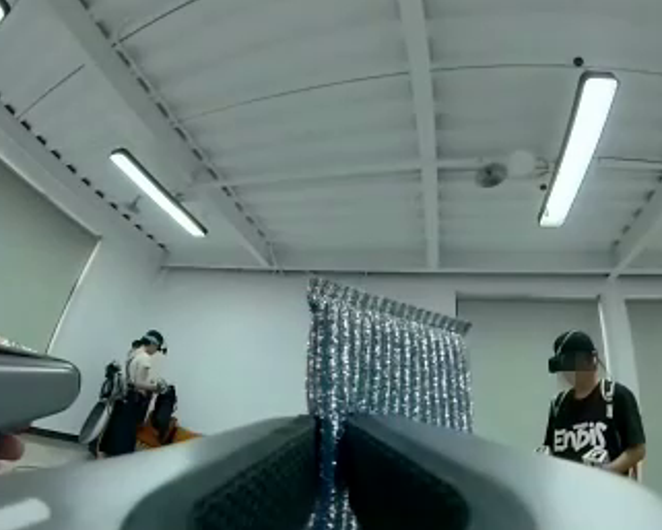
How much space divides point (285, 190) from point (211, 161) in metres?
0.645

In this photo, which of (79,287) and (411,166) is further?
(79,287)

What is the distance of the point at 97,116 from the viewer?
2010 mm

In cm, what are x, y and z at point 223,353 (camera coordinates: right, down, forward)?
(-117.5, 97.3, 326.2)

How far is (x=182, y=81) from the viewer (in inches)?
66.97

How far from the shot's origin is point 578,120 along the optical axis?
1154 mm

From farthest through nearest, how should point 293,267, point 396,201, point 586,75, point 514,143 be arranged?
point 293,267 > point 396,201 > point 514,143 > point 586,75

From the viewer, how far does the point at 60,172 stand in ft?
8.595

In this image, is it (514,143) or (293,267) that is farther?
(293,267)

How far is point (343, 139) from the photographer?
195.2cm

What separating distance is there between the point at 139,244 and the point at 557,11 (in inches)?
178.67

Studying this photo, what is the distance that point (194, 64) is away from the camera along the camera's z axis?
1589 mm

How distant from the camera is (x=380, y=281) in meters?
3.141

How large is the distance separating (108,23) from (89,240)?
2.683m

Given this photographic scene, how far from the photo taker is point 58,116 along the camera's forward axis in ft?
6.625

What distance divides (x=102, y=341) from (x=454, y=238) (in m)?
4.057

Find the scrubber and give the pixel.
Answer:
(386, 355)

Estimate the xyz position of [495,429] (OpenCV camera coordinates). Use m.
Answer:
(1.373, 1.381, 2.256)
